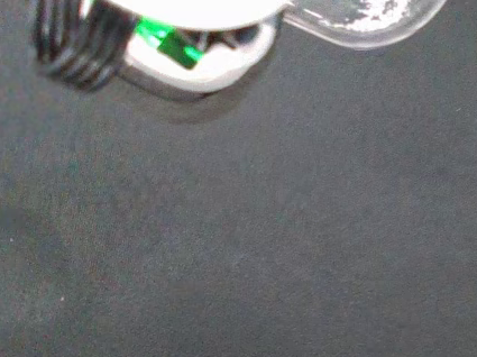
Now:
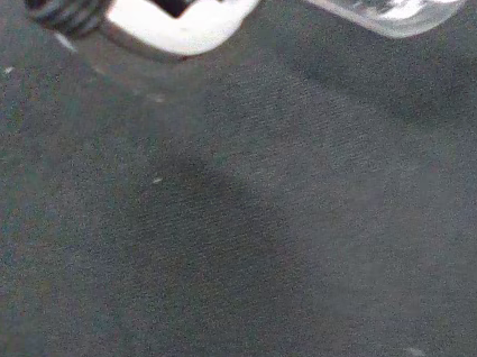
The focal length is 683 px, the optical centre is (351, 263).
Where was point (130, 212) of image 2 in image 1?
[50, 323]
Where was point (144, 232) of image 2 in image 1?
[60, 335]
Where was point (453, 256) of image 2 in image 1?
[279, 313]
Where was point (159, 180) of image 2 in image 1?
[67, 297]
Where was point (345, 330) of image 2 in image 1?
out of view
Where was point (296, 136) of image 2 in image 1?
[161, 248]
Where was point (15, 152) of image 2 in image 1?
out of view
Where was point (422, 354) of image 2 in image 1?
out of view
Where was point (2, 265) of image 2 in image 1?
out of view
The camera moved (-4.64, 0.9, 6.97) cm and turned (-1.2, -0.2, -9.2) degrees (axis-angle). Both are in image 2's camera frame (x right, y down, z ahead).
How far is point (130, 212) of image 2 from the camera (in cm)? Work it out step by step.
In image 1: (50, 323)
Lens distortion: small
Corrected for the turn = (50, 323) rotated by (1.2, 0.2, 9.2) degrees = (49, 260)
Parallax in x = 49 − 130 = -81 px
Pixels from centre = 49 − 351 = -302 px
Depth = (focal length × move right − pixels from centre × move ahead) / parallax = (683 × (-4.64) − (-302) × 6.97) / (-81) = (-3169.12 − (-2104.94)) / (-81) = -1064.18 / (-81) = 13.1 cm
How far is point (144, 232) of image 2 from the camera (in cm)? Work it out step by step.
In image 1: (60, 335)
Lens distortion: small
Corrected for the turn = (60, 335) rotated by (1.2, 0.2, 9.2) degrees = (57, 273)
Parallax in x = 57 − 144 = -87 px
Pixels from centre = 57 − 351 = -294 px
Depth = (focal length × move right − pixels from centre × move ahead) / parallax = (683 × (-4.64) − (-294) × 6.97) / (-87) = (-3169.12 − (-2049.18)) / (-87) = -1119.94 / (-87) = 12.9 cm
